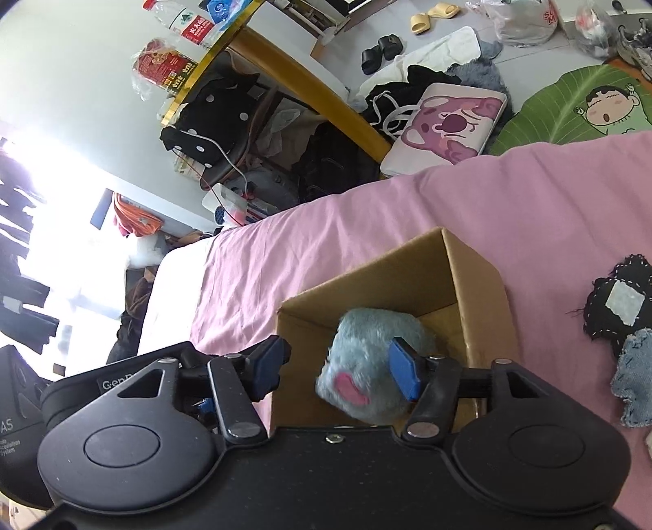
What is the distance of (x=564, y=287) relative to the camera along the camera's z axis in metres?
0.161

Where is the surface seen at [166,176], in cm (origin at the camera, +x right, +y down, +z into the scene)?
(-76.1, -42.0, 117.1)

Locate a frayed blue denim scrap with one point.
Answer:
[636, 378]

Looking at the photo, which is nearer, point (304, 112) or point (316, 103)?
point (316, 103)

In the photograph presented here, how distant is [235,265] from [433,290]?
400 millimetres

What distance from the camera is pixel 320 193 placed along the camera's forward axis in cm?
103.7

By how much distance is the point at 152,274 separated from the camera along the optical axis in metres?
1.959

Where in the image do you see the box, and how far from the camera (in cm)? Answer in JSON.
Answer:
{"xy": [468, 285], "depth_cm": 13.4}

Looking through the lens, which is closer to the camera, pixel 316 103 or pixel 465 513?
pixel 465 513

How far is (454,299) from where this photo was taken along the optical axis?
21.1 cm

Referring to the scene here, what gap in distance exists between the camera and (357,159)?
0.960 meters

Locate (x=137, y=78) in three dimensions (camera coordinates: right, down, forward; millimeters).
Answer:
(-447, -432, 475)

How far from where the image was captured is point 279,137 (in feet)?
4.216

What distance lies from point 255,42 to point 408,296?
0.695 m

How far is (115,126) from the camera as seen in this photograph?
0.977 meters

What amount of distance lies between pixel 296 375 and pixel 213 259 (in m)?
0.456

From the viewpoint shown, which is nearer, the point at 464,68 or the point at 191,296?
the point at 191,296

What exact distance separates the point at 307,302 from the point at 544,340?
17.3cm

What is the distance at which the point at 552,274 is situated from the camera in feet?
0.557
